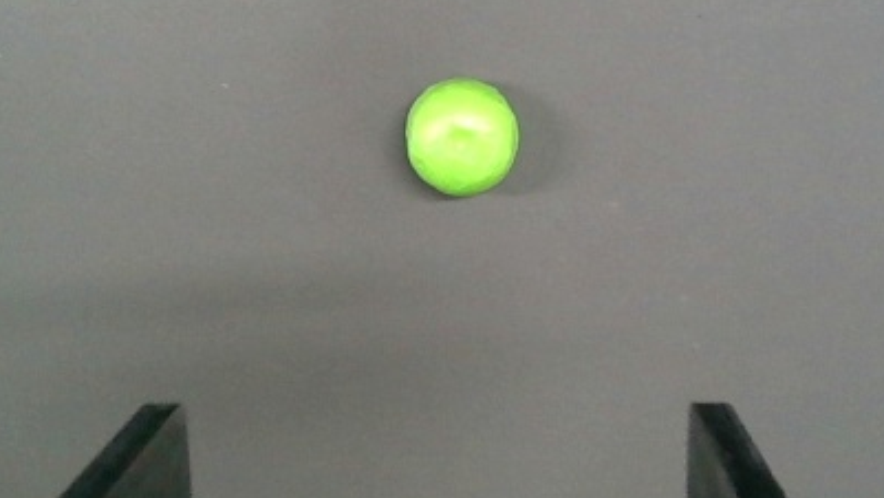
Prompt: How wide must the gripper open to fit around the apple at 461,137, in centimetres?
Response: My estimate is 7.4 centimetres.

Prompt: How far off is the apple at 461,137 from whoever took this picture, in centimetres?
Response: The apple at 461,137 sits about 54.0 centimetres away.

